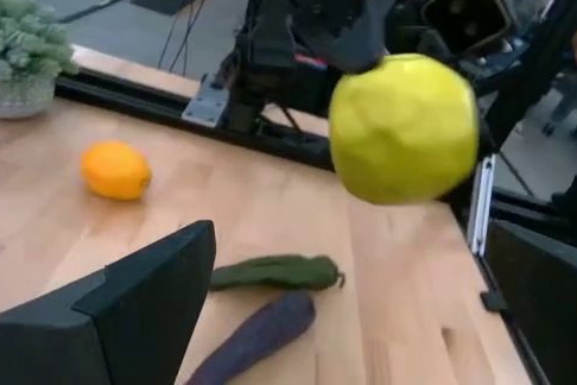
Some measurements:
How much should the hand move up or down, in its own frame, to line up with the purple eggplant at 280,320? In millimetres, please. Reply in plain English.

The gripper's vertical error to the purple eggplant at 280,320, expressed in its own frame, is 168 mm down.

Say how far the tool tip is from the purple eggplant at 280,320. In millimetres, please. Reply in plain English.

The gap between the jaw tips and the purple eggplant at 280,320 is about 237 mm.

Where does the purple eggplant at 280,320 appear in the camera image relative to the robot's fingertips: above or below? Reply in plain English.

The purple eggplant at 280,320 appears below the robot's fingertips in the camera image.

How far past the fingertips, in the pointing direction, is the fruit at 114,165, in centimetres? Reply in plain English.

Along the tool axis, the fruit at 114,165 sits beyond the tool tip by 27.6 cm.

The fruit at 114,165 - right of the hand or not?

No

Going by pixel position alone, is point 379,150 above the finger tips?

Yes.

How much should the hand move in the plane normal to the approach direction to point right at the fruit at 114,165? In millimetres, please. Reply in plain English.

To line the gripper up with the fruit at 114,165 in its own frame, it should move 214 mm left and 70 mm down.

